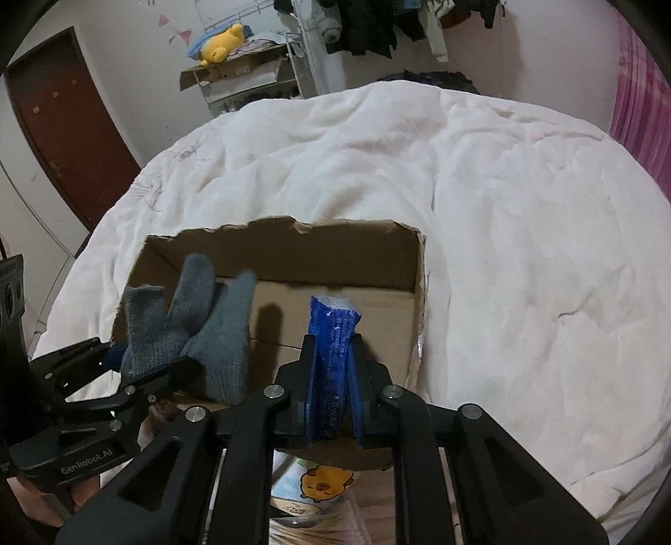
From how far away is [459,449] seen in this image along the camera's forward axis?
0.176 ft

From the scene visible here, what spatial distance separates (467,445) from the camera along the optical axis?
0.049 meters

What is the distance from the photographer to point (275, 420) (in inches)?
2.56

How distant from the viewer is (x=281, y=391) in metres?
0.074

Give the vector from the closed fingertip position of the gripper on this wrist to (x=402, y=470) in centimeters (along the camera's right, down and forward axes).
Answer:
(1.5, 0.7, -8.4)

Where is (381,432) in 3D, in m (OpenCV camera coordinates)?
(0.014, 0.044, 0.062)

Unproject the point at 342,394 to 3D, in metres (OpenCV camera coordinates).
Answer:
(0.005, 0.050, 0.102)

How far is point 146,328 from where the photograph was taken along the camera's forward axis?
0.148 meters

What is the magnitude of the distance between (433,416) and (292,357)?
5.46 inches

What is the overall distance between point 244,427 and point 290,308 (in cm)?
15.9

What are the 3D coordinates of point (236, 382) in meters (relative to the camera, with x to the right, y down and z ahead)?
(-0.070, 0.076, 0.168)

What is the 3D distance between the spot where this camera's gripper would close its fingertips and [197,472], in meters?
0.093

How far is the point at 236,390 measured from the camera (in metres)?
0.167

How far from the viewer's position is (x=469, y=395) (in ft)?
0.496

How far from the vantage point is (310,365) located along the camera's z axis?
0.092m

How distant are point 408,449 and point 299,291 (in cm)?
18.0

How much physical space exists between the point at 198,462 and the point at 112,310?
1.153 ft

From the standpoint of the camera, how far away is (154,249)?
237 mm

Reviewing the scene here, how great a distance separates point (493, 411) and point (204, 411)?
18.5 cm

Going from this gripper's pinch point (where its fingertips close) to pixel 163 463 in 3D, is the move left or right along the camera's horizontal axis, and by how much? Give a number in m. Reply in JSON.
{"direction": "left", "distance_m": 0.046}

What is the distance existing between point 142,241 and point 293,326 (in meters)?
0.322
